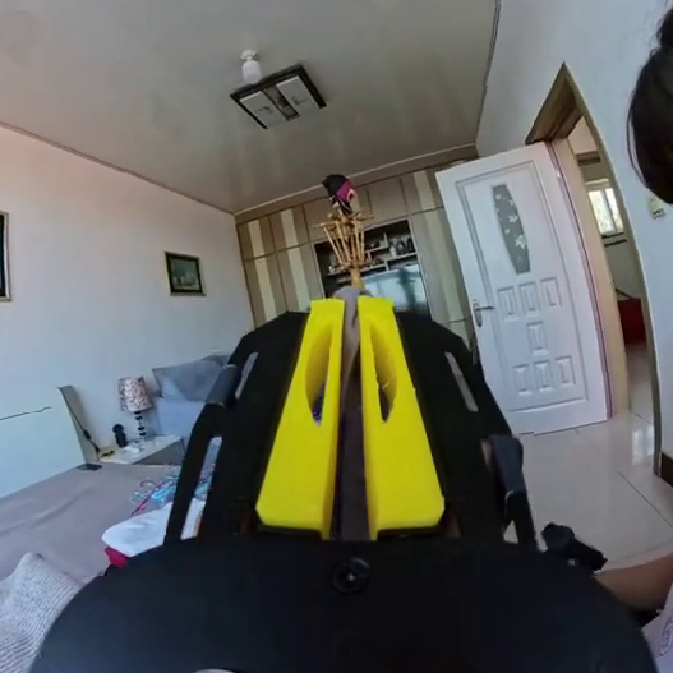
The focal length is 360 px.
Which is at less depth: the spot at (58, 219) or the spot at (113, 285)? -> spot at (58, 219)
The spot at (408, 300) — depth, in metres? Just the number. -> 4.39
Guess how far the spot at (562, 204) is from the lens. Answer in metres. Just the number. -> 2.28
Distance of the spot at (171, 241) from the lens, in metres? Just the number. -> 3.41
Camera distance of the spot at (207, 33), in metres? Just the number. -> 1.60
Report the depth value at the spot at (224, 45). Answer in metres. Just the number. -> 1.74
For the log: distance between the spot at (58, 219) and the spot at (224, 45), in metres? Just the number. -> 1.78
